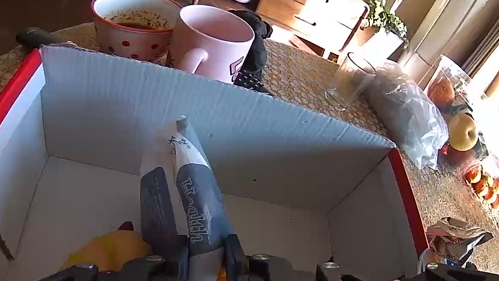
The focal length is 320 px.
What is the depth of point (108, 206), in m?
0.240
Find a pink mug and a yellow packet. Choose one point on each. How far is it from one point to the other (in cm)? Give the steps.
Pink mug: pixel (214, 40), depth ≈ 27.2 cm
Yellow packet: pixel (109, 250), depth ≈ 17.4 cm
Gap in the image plane ≈ 17.7 cm
Depth gap = 27.2 - 17.4 = 9.8 cm
Distance = √(gap in the image plane² + depth gap²) = √(17.7² + 9.8²) = 20.2 cm
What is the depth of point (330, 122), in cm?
21.4
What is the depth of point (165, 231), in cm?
14.4
